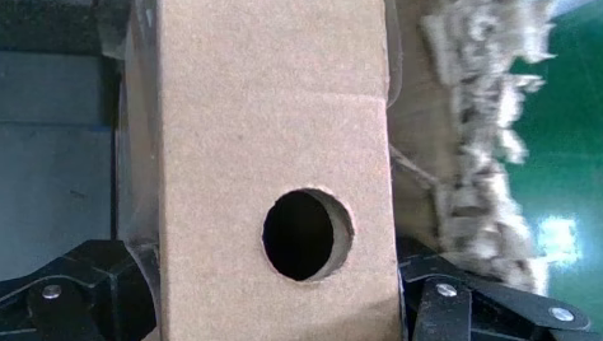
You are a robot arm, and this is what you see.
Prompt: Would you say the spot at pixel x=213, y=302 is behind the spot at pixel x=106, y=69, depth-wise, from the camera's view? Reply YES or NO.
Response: NO.

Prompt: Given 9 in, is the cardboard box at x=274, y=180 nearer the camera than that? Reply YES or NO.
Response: YES.

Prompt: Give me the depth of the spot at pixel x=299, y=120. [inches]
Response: 4.7 in.

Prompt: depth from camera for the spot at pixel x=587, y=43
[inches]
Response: 29.2 in.

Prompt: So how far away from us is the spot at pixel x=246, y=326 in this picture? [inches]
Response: 4.3 in.

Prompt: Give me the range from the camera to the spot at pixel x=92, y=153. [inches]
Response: 12.6 in.

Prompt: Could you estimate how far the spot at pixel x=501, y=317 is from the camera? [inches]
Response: 4.6 in.

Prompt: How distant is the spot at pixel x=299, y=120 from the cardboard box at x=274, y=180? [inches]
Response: 0.6 in.

